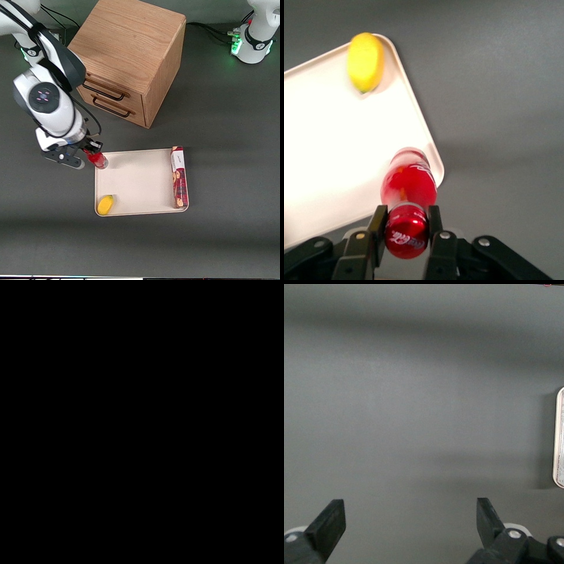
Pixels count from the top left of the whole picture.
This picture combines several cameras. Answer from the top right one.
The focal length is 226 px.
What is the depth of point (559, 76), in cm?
32.7
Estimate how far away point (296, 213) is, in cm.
35.9
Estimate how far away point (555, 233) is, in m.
0.357
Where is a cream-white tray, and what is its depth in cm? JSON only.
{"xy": [311, 152], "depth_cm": 35.0}
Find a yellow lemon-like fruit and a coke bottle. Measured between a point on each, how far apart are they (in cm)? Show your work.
Yellow lemon-like fruit: pixel (366, 61), depth ≈ 30.0 cm
Coke bottle: pixel (408, 187), depth ≈ 16.2 cm
Offset in the image plane ≈ 15.3 cm
Depth offset = 30.0 − 16.2 = 13.8 cm
Total distance = √(offset in the image plane² + depth offset²) = √(15.3² + 13.8²) = 20.6 cm
